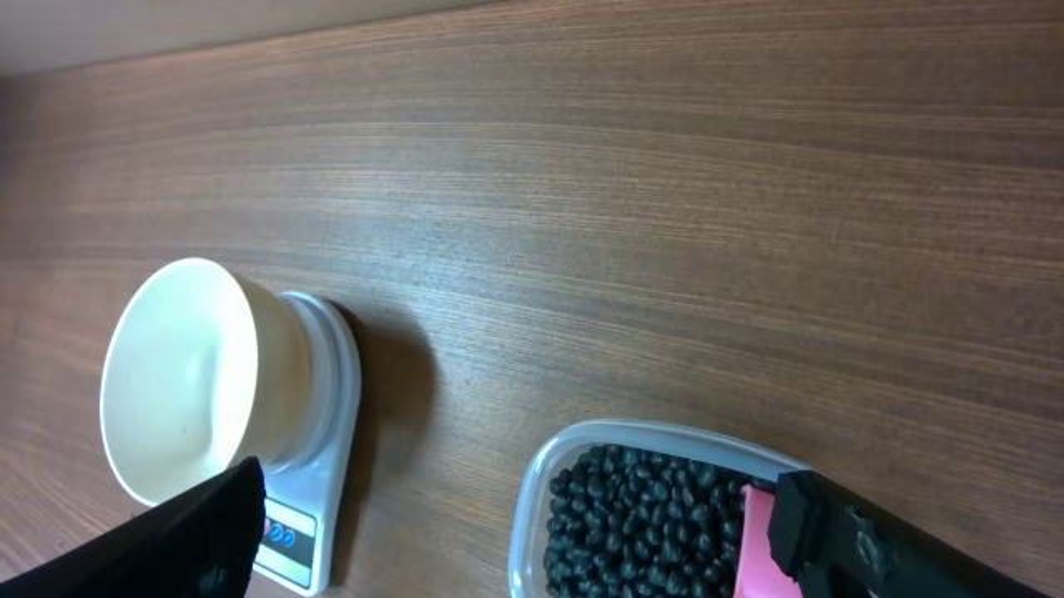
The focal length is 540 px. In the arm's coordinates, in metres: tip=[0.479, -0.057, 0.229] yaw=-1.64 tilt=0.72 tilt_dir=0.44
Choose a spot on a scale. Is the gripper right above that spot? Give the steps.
Scale: pixel (305, 472)
Where the gripper would land: (672, 435)
Gap right in the image ≈ -0.277 m
Gap up in the image ≈ -0.039 m
Image right, in the arm's axes = (cos(yaw), sin(yaw)) = (cos(-1.64), sin(-1.64)) = (-0.069, -0.998)
Image up, in the arm's axes = (-sin(yaw), cos(yaw)) = (0.998, -0.069)
Move = gap right * image right + gap up * image up = -0.277 * (-0.069, -0.998) + (-0.039) * (0.998, -0.069) = (-0.020, 0.279) m
Goal = tip + move = (0.479, -0.057) + (-0.020, 0.279) = (0.459, 0.222) m
Length of the move = sqrt((-0.020)^2 + 0.279^2) = 0.280 m
Lined up (within 0.02 m)? 0.280 >= 0.02, so no
